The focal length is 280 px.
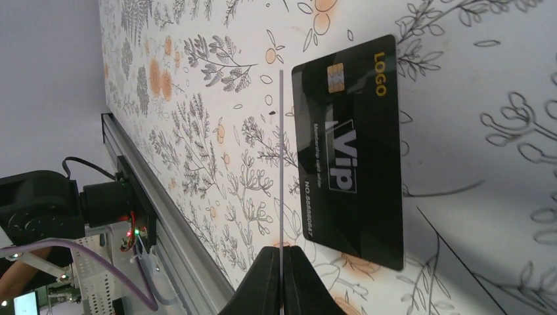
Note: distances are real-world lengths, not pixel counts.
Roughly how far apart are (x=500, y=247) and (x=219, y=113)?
0.172 m

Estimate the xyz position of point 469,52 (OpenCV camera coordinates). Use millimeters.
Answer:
(54, -31, 79)

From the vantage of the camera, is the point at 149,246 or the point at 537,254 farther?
the point at 149,246

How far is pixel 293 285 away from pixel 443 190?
5.8 cm

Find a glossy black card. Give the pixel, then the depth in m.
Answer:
(348,151), 0.116 m

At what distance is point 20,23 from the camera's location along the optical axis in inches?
19.77

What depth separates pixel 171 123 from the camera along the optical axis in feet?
0.930

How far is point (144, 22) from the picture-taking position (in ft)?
1.039

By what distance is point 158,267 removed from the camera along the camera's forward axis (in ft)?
1.211

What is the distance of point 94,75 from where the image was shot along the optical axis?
598 millimetres

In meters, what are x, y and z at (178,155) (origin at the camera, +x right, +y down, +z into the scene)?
(-0.100, -0.005, 0.279)

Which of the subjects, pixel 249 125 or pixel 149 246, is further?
pixel 149 246

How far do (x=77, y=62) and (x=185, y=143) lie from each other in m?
0.489

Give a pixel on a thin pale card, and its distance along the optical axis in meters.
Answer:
(282, 158), 0.151 meters

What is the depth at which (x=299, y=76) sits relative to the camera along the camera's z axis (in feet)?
0.438

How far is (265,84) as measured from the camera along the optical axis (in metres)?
0.154

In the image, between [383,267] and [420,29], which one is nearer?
[420,29]

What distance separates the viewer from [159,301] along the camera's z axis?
38.8 centimetres

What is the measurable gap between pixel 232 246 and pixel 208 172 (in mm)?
61
